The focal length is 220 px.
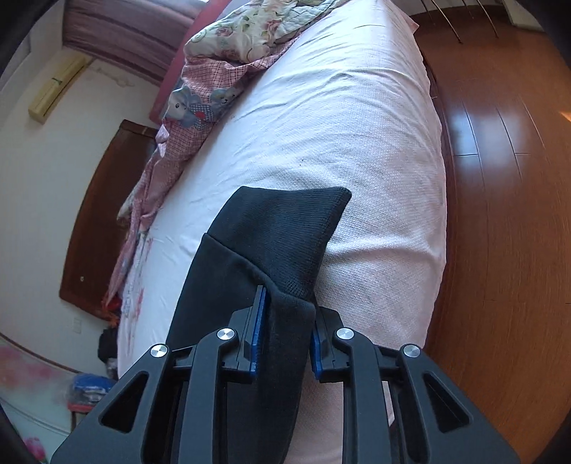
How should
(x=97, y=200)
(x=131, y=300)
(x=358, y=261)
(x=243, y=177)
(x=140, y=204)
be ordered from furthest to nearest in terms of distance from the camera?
(x=97, y=200) → (x=140, y=204) → (x=131, y=300) → (x=243, y=177) → (x=358, y=261)

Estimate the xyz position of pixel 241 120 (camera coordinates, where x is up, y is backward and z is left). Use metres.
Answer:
(0.187, -0.309, 0.070)

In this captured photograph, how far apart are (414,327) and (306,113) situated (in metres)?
0.201

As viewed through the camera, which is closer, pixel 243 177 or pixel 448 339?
pixel 243 177

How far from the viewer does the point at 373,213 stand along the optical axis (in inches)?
4.90

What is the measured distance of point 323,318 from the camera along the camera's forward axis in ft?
0.299

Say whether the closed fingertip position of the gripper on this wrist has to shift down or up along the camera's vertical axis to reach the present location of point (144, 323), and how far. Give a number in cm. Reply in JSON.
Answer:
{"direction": "down", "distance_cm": 16.3}

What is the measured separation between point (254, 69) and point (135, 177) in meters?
1.831

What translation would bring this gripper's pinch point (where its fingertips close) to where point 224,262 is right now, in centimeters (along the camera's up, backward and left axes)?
(1.9, -2.8, 4.6)

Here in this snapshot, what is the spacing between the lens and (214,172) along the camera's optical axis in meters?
0.308

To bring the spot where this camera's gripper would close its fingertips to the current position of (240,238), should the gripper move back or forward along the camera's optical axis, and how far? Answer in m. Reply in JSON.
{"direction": "forward", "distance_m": 0.026}

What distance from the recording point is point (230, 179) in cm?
24.6

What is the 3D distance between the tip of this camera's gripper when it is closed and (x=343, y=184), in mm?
80

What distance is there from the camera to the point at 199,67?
0.364 metres

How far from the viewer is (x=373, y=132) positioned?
0.140 m

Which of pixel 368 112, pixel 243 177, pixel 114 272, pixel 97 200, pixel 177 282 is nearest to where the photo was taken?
pixel 368 112

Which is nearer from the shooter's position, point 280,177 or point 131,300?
point 280,177

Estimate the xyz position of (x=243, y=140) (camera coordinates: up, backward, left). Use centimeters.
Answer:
(12.7, -26.3, 5.5)

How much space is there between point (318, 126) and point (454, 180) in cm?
54.3

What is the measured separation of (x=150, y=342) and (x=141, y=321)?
0.502 ft

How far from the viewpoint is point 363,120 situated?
145mm

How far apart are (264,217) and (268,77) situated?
32.6cm

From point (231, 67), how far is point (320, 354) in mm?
505

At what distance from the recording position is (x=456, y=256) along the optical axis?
0.418 meters

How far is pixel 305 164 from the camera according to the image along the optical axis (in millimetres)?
158

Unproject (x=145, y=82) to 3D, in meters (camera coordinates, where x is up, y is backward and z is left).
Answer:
(1.717, -1.584, 1.549)

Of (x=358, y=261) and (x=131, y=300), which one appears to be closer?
(x=358, y=261)
